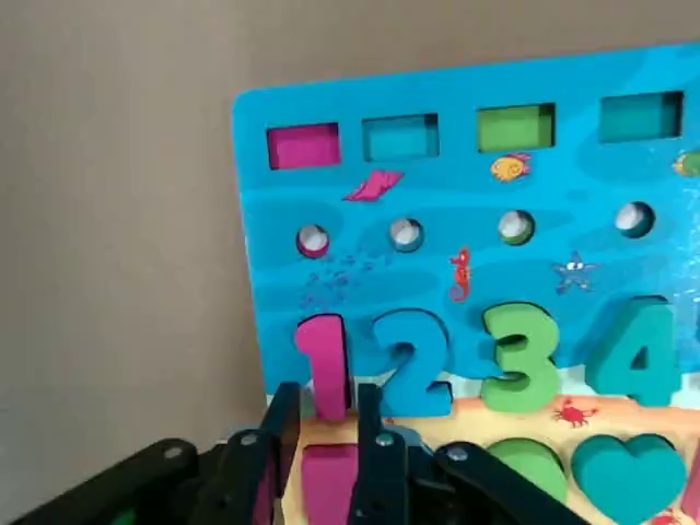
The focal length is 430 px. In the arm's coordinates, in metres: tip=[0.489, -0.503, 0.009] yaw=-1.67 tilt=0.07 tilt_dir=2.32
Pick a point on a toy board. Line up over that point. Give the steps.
Toy board: pixel (473, 237)
Spot straight below the gripper: (329, 406)
Gap right in the picture ≈ 0.049 m
Gap up in the picture ≈ 0.062 m
Picture right, in the arm's axes = (cos(yaw), sin(yaw)) = (cos(-1.67), sin(-1.67)) = (-0.099, -0.995)
Picture up, in the arm's axes = (-sin(yaw), cos(yaw)) = (0.995, -0.099)
Move = gap right * picture right + gap up * picture up = 0.049 * (-0.099, -0.995) + 0.062 * (0.995, -0.099) = (0.057, -0.055) m
New position = tip + move = (0.489, -0.503) + (0.057, -0.055) = (0.546, -0.558) m
Distance to move = sqrt(0.057^2 + (-0.055)^2) = 0.079 m
Lined up before the move (within 0.02 m)? 0.079 >= 0.02, so no
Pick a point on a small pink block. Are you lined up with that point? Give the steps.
Small pink block: pixel (329, 465)
Spot straight below the gripper: (329, 406)
Gap right in the picture ≈ 0.001 m
Gap up in the picture ≈ -0.018 m
Picture right, in the arm's axes = (cos(yaw), sin(yaw)) = (cos(-1.67), sin(-1.67)) = (-0.099, -0.995)
Picture up, in the arm's axes = (-sin(yaw), cos(yaw)) = (0.995, -0.099)
Move = gap right * picture right + gap up * picture up = 0.001 * (-0.099, -0.995) + (-0.018) * (0.995, -0.099) = (-0.018, 0.001) m
New position = tip + move = (0.489, -0.503) + (-0.018, 0.001) = (0.471, -0.502) m
Distance to move = sqrt((-0.018)^2 + 0.001^2) = 0.018 m
Lined up (within 0.02 m)? 0.018 < 0.02, so yes
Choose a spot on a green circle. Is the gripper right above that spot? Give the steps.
Green circle: pixel (531, 458)
Spot straight below the gripper: (329, 406)
Gap right in the picture ≈ 0.071 m
Gap up in the picture ≈ -0.013 m
Picture right, in the arm's axes = (cos(yaw), sin(yaw)) = (cos(-1.67), sin(-1.67)) = (-0.099, -0.995)
Picture up, in the arm's axes = (-sin(yaw), cos(yaw)) = (0.995, -0.099)
Move = gap right * picture right + gap up * picture up = 0.071 * (-0.099, -0.995) + (-0.013) * (0.995, -0.099) = (-0.020, -0.069) m
New position = tip + move = (0.489, -0.503) + (-0.020, -0.069) = (0.469, -0.572) m
Distance to move = sqrt((-0.020)^2 + (-0.069)^2) = 0.072 m
Lined up (within 0.02 m)? 0.072 >= 0.02, so no
